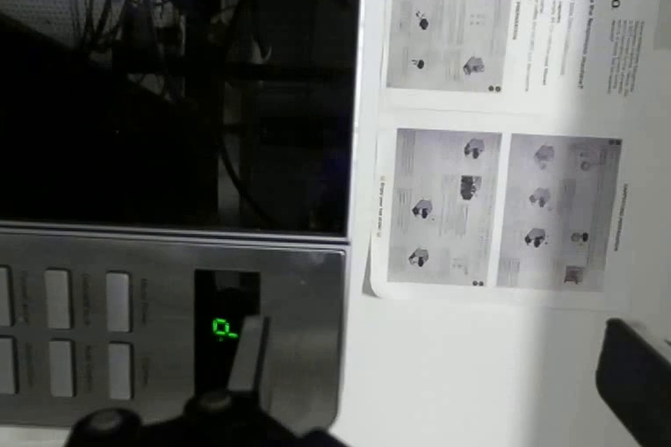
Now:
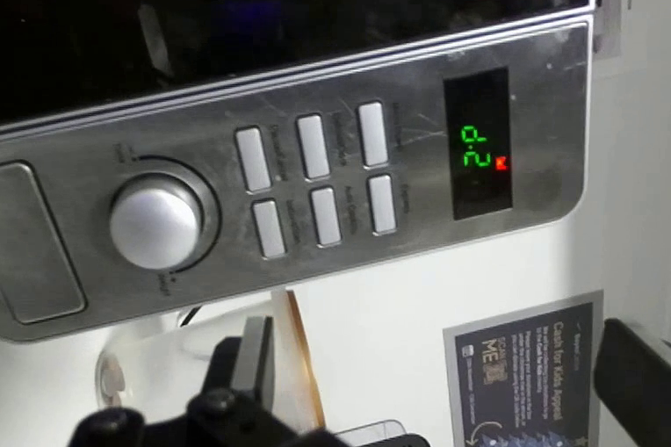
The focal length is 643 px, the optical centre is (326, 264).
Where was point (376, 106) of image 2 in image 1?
[123, 277]
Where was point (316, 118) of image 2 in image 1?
[64, 274]
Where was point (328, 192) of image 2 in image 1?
[66, 346]
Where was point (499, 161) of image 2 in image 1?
hidden
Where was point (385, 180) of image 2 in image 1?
[124, 349]
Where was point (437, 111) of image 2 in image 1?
[186, 297]
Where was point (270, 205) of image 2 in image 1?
[7, 342]
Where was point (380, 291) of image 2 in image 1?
out of view
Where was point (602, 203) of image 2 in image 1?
[565, 434]
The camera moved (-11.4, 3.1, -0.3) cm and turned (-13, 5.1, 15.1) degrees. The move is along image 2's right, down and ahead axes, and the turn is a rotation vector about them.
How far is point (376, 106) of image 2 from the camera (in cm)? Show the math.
Same point in image 1: (123, 277)
Lens distortion: small
Corrected for the turn = (123, 277) rotated by (13, -5.1, -15.1) degrees = (47, 192)
Shift in x = 47 - 376 = -329 px
Pixels from centre = 47 - 326 = -279 px
Depth = (focal length * move right - pixels from centre * move ahead) / shift = (643 * (-11.4) - (-279) * (-0.3)) / (-329) = (-7330.2 - 83.7) / (-329) = -7413.9 / (-329) = 22.5 cm
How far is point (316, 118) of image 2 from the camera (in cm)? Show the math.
Same point in image 1: (64, 274)
Lens distortion: small
Corrected for the turn = (64, 274) rotated by (13, -5.1, -15.1) degrees = (-15, 205)
Shift in x = -15 - 316 = -331 px
Pixels from centre = -15 - 326 = -341 px
Depth = (focal length * move right - pixels from centre * move ahead) / shift = (643 * (-11.4) - (-341) * (-0.3)) / (-331) = (-7330.2 - 102.3) / (-331) = -7432.5 / (-331) = 22.5 cm
